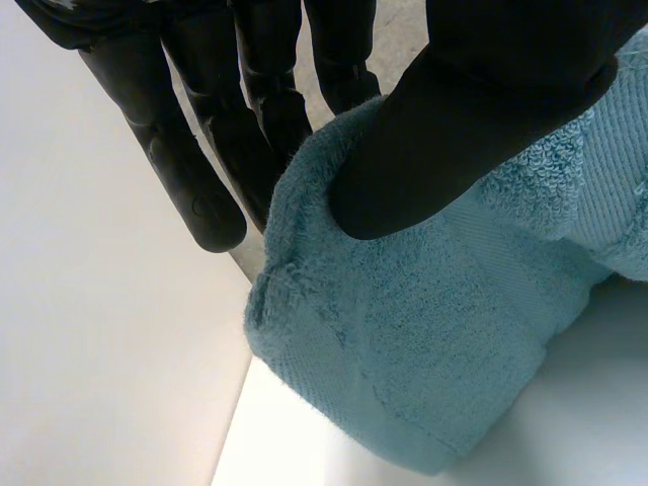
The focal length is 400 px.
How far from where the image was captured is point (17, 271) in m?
0.286

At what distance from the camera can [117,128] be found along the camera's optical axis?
0.542 metres

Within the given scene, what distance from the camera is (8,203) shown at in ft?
1.029

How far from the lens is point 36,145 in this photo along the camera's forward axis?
0.381 meters

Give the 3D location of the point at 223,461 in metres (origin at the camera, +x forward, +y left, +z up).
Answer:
(0.345, 0.089, -0.188)

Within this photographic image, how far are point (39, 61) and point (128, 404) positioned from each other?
0.422 meters

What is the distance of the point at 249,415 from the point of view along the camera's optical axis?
15.17 inches

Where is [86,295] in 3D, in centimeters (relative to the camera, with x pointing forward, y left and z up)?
(33.0, 19.9, -4.1)

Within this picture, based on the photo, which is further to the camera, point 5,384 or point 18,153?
point 18,153

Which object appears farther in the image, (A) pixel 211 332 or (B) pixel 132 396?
(A) pixel 211 332

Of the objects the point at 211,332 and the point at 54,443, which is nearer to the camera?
the point at 54,443

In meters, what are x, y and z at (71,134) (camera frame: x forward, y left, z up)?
(0.441, 0.284, 0.126)

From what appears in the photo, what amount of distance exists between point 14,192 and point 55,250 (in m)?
0.058

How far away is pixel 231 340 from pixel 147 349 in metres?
0.145

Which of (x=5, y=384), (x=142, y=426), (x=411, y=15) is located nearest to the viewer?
(x=5, y=384)

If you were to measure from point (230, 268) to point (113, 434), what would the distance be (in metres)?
0.353

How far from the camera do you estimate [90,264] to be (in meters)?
0.355

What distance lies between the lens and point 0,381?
0.773 ft

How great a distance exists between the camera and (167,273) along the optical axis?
1.488ft

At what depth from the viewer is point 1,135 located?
13.69 inches

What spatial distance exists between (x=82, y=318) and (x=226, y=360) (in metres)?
0.180

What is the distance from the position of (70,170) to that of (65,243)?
0.103 meters

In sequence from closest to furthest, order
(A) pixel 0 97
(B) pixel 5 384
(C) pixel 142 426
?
(B) pixel 5 384 < (C) pixel 142 426 < (A) pixel 0 97
